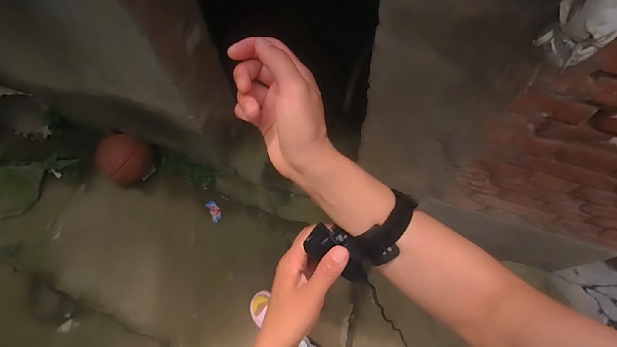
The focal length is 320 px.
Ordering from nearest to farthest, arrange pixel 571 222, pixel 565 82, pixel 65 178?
pixel 565 82
pixel 571 222
pixel 65 178

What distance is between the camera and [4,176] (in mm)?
1516

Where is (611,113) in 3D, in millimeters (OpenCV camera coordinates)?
(541, -107, 560)

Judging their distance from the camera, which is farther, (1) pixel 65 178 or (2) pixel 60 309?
(1) pixel 65 178

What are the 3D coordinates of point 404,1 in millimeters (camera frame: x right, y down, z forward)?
(152, -272, 499)

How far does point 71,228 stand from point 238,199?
80.5cm

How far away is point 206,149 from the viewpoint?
1.437m

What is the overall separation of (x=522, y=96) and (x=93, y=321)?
1.607m

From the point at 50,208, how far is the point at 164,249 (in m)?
0.656

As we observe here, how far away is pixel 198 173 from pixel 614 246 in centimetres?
155.5

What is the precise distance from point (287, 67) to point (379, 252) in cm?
18.3

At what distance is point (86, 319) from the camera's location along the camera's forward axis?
1.294m

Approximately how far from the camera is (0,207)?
4.919 ft

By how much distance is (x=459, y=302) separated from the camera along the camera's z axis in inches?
11.22

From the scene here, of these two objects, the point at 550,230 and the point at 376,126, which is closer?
the point at 376,126

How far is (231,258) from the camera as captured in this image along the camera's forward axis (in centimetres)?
141.5

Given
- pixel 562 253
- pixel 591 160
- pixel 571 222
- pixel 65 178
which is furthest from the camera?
pixel 65 178

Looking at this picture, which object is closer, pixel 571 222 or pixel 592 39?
pixel 592 39

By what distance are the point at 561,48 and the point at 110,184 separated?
5.910ft

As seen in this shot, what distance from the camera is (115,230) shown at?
1.511 metres

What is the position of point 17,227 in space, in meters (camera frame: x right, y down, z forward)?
(-1.332, 0.246, 1.493)

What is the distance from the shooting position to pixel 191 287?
4.429 feet

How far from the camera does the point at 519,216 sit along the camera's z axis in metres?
0.996
